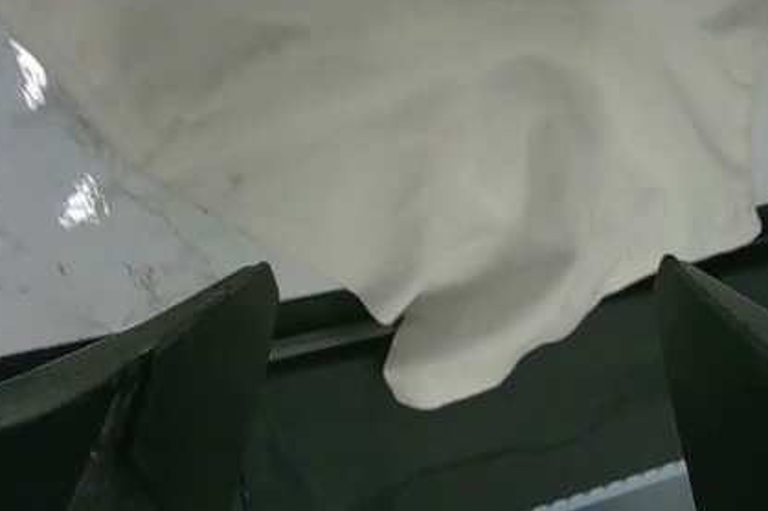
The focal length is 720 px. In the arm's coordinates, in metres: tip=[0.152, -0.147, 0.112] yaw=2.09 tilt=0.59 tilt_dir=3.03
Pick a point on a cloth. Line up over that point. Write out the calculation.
Cloth: pixel (434, 13)
Where the gripper would land: (347, 131)
Error right in the image: about 0.030 m
Error up in the image: about 0.037 m
Image right, in the arm's axes = (cos(yaw), sin(yaw)) = (cos(2.09), sin(2.09)) = (-0.496, 0.868)
Image up, in the arm's axes = (-sin(yaw), cos(yaw)) = (-0.868, -0.496)
Move = error right * image right + error up * image up = 0.030 * (-0.496, 0.868) + 0.037 * (-0.868, -0.496) = (-0.047, 0.008) m
New position = tip + move = (0.152, -0.147) + (-0.047, 0.008) = (0.105, -0.139) m
Length of the move = sqrt((-0.047)^2 + 0.008^2) = 0.048 m
Lined up before moving (within 0.02 m)? 0.048 >= 0.02, so no
